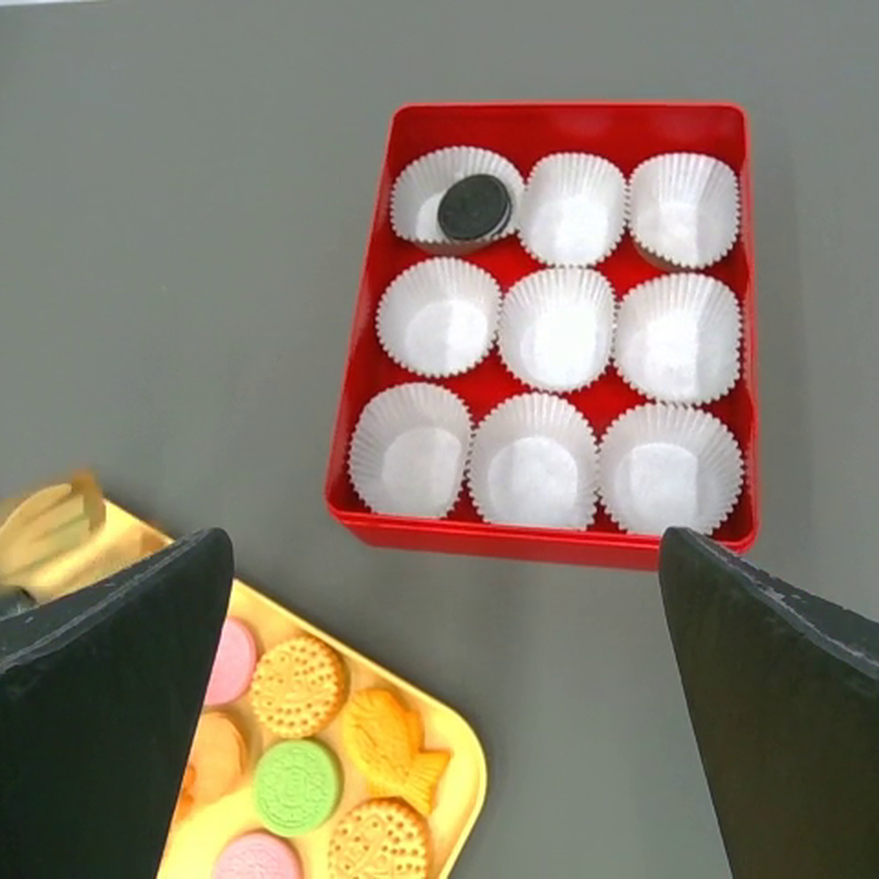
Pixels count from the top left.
required lateral move for the orange cookie near [301, 678]: Left.
gripper tip distance to the red box near [621, 132]: 0.355 meters.
fingertips to the orange cookie near [301, 678] along approach axis: 0.060 meters.
